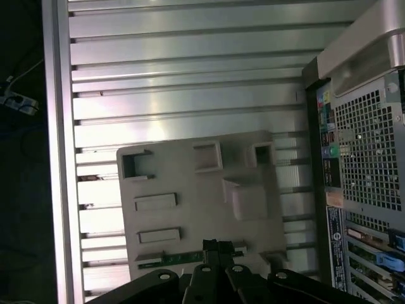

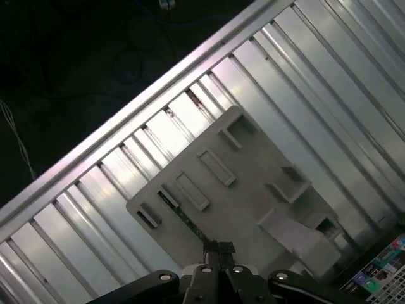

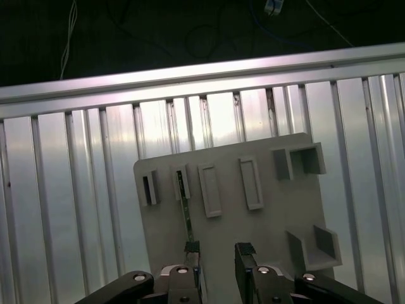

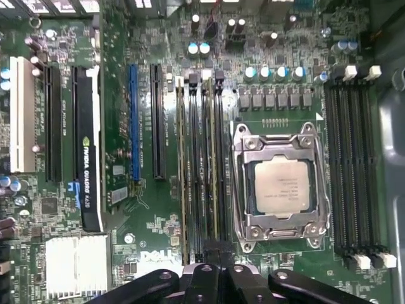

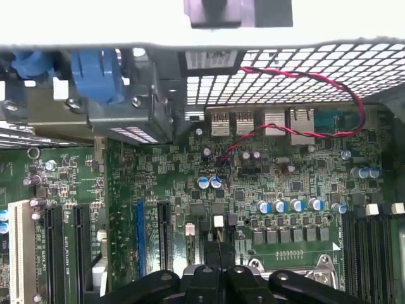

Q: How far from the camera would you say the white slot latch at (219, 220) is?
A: approximately 17.5 cm
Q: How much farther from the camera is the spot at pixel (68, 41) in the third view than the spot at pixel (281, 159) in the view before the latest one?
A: 89.0 cm
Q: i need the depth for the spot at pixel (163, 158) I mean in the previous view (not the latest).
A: approximately 20.0 cm
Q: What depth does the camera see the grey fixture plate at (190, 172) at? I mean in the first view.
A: approximately 34.4 cm
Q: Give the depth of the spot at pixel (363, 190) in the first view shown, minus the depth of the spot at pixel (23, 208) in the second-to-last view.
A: 6.6 cm
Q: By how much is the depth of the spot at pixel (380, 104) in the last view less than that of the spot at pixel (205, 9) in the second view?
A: 99.7 cm
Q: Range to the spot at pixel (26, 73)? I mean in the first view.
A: approximately 115.8 cm
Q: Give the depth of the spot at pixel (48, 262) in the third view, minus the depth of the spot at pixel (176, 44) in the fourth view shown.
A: 8.0 cm
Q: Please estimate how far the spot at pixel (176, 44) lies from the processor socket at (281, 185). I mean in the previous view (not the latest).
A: approximately 14.3 cm
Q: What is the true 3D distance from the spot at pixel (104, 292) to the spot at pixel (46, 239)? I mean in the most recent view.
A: approximately 8.9 cm
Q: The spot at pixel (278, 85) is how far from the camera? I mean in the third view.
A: approximately 30.1 cm
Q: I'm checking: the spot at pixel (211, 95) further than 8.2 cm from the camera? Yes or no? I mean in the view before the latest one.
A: yes
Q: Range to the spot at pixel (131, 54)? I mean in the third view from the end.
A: approximately 108.8 cm
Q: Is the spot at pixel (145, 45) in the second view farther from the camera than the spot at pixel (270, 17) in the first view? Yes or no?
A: yes
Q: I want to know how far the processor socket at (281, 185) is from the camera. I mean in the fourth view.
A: approximately 19.8 cm
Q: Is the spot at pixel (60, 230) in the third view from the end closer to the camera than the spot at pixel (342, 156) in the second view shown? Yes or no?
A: yes
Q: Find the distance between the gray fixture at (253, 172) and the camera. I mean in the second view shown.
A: approximately 34.2 cm
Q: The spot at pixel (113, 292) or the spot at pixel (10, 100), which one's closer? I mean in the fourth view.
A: the spot at pixel (113, 292)
